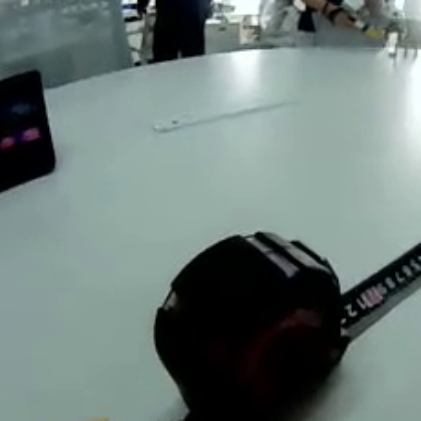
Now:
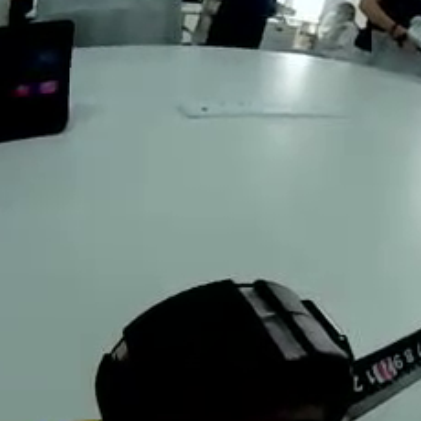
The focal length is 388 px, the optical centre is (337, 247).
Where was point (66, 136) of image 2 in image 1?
[56, 175]
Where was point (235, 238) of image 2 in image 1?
[229, 224]
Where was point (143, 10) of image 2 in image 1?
[87, 40]
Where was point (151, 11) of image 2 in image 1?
[95, 40]
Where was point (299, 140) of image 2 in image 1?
[264, 130]
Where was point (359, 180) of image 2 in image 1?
[325, 153]
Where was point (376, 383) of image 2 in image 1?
[366, 308]
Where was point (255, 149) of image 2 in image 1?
[227, 147]
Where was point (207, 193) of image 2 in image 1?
[196, 193]
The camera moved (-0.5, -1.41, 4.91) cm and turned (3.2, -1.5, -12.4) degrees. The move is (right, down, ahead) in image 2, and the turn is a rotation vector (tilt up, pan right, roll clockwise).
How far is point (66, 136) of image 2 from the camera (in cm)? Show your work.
Same point in image 1: (56, 175)
Lens distortion: too large to triangulate
Estimated depth ≈ 34.8 cm
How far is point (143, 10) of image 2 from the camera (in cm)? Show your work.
Same point in image 1: (87, 40)
Lens distortion: too large to triangulate
Estimated depth ≈ 87.3 cm
